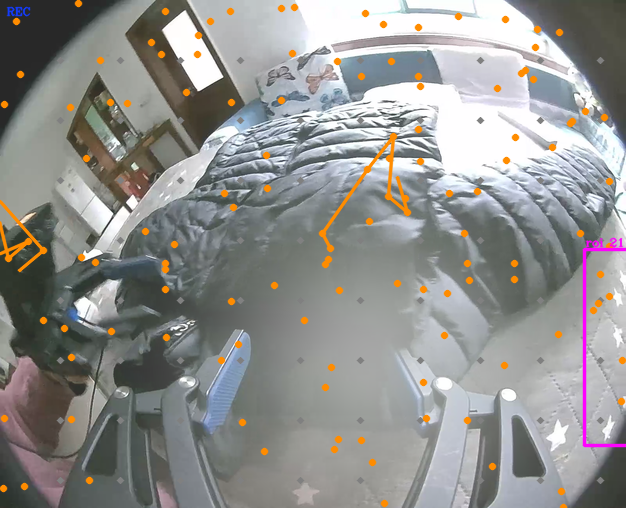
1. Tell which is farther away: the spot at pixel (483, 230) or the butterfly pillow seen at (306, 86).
Probably the butterfly pillow seen at (306, 86).
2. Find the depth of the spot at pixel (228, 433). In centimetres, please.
Somewhere near 15.5 cm.
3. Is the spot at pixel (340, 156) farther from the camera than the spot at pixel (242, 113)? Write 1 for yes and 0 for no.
0
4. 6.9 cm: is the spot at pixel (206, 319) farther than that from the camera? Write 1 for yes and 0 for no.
1
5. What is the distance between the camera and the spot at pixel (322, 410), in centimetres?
14.4 cm from the camera.
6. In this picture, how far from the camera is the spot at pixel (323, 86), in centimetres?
It's roughly 131.5 cm from the lens.
